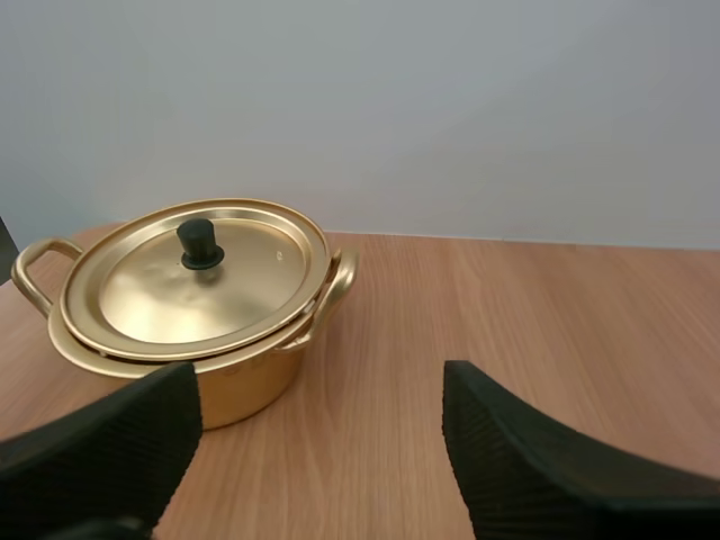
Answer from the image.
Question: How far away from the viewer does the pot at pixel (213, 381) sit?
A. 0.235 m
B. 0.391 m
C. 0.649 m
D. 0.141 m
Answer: A. 0.235 m

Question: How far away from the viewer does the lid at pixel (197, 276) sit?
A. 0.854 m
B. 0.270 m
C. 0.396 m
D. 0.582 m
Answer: B. 0.270 m

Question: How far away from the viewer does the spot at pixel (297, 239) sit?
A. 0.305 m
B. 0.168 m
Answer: A. 0.305 m

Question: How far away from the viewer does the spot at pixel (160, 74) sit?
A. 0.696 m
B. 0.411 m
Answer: B. 0.411 m

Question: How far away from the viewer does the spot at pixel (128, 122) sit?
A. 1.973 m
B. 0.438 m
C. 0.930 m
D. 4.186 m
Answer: B. 0.438 m

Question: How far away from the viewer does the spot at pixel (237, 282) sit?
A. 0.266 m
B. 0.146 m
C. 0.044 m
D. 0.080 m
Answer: A. 0.266 m

